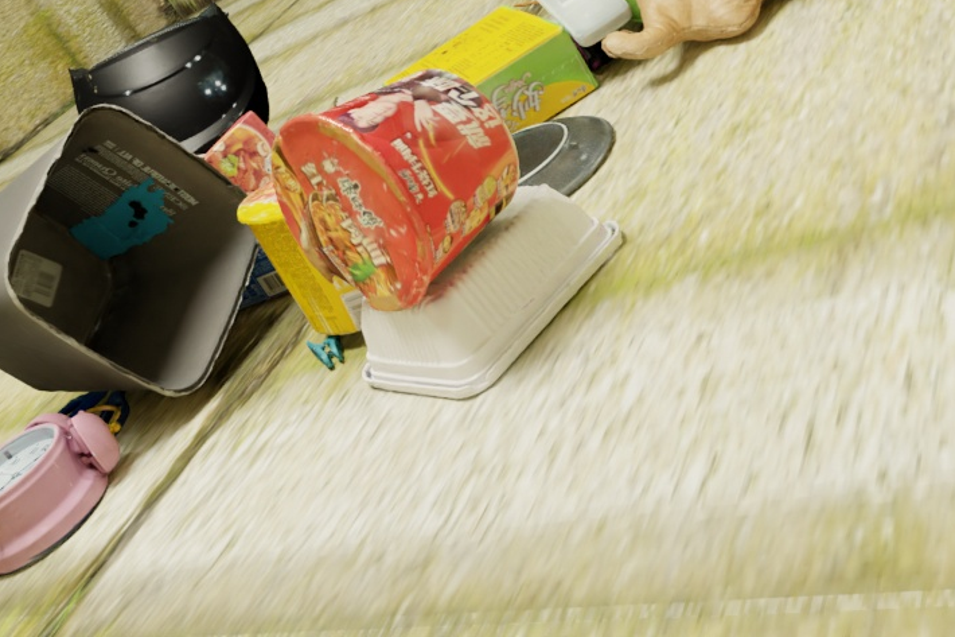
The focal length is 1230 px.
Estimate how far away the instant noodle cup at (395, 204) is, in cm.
78.8
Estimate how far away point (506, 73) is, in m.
1.164
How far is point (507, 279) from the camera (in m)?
0.803
